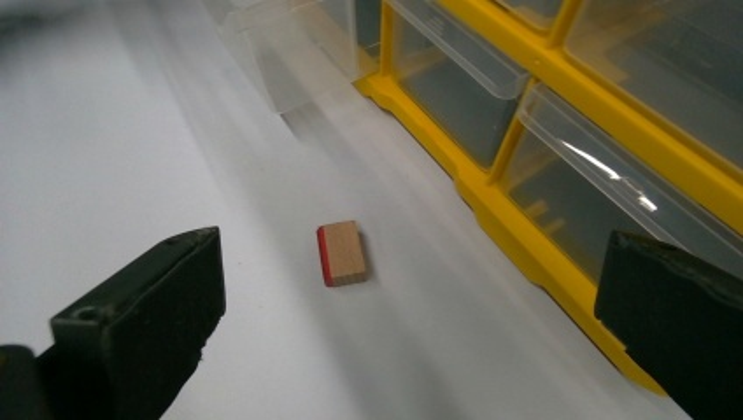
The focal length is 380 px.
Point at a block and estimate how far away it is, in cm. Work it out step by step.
Position in the image: (342, 254)
Opposite edges: (336, 222), (348, 284)
Size in the image = sqrt((348 - 336)^2 + (284 - 222)^2) = 63 px
True size: about 3.8 cm
Depth = focal length * true size / size in the image = 380 * 3.8 / 63 = 22.9 cm
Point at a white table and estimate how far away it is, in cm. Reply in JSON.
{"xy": [114, 158], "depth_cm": 28.1}
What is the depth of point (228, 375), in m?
0.20
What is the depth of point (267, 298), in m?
0.23
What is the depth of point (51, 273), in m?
0.23
